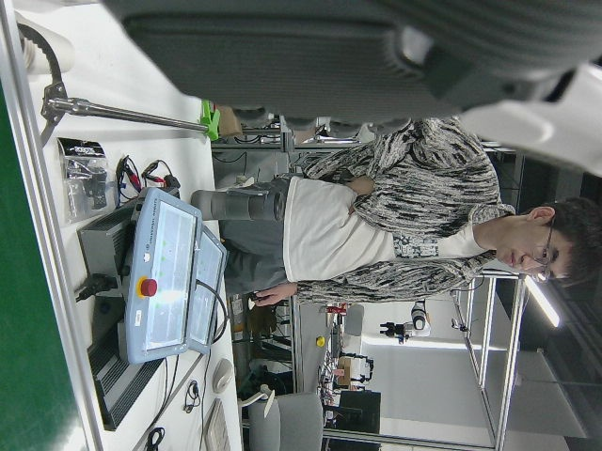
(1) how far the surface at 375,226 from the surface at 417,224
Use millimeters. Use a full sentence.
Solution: Going straight from the surface at 375,226 to the surface at 417,224 covers 110 millimeters.
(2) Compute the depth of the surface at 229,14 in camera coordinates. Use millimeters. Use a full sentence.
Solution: From where the picture was taken, the surface at 229,14 is about 76 millimeters away.
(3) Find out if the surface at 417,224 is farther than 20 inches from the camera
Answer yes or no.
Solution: Yes.
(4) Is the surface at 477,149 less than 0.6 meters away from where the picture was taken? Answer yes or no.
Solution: No.
